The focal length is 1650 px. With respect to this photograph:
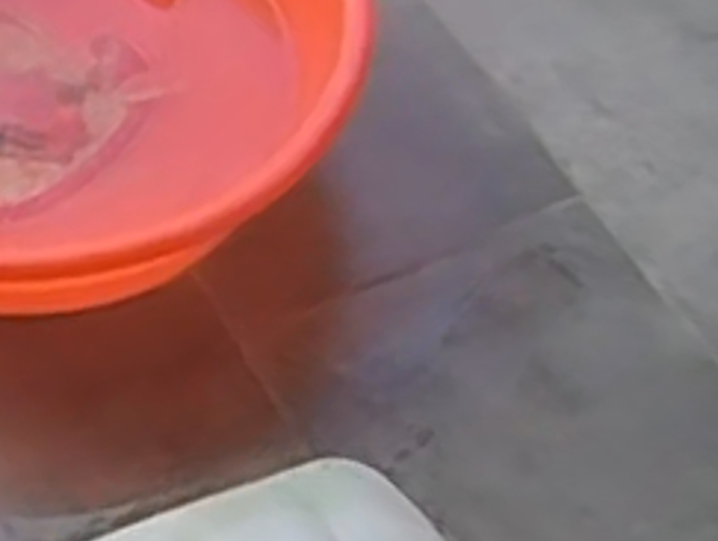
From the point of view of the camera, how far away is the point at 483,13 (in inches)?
58.59

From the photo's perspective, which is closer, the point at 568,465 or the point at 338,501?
the point at 338,501

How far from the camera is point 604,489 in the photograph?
115.5 cm

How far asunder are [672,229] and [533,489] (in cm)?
27.0

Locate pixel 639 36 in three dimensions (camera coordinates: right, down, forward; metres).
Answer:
(0.245, -0.204, 1.434)

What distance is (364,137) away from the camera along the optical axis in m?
1.359

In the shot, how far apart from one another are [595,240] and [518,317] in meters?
0.097

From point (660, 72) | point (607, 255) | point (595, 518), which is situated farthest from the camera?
point (660, 72)

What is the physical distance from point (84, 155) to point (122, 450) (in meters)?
0.251

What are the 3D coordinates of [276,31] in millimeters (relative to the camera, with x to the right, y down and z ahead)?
(-64, -188, 1300)

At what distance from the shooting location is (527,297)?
4.108 ft

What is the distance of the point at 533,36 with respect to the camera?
1438 mm

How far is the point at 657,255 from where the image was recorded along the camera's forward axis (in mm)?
1302

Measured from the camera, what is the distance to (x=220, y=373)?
126.1 cm

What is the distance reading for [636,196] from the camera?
1326mm

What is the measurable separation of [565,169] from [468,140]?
3.37 inches

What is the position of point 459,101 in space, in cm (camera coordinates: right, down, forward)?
(8.5, -14.2, 138.9)

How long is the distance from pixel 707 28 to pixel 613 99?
4.74 inches

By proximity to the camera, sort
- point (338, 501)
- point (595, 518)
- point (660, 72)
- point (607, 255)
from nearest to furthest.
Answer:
point (338, 501), point (595, 518), point (607, 255), point (660, 72)

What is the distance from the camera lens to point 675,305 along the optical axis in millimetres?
1247

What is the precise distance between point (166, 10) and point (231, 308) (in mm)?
246

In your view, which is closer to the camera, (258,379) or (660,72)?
(258,379)

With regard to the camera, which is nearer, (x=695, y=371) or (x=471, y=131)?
(x=695, y=371)
